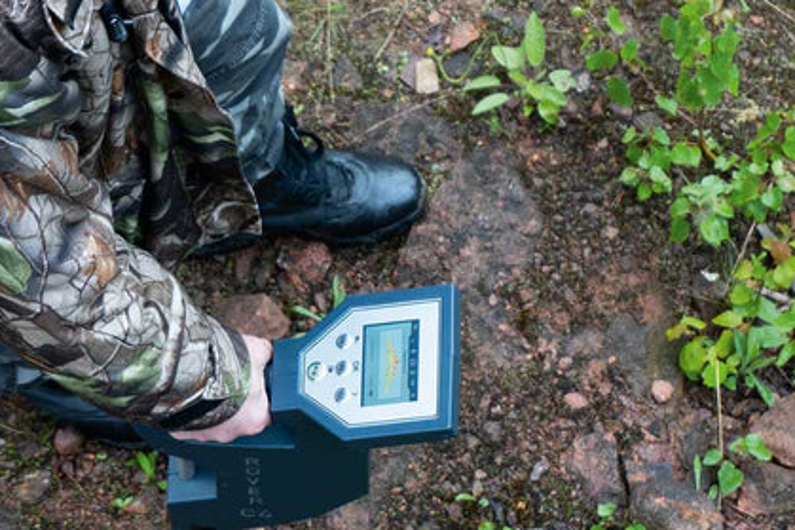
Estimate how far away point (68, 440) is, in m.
2.643
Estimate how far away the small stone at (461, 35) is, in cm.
316.8
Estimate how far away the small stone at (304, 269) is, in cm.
290.6
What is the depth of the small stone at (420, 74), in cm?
312.3
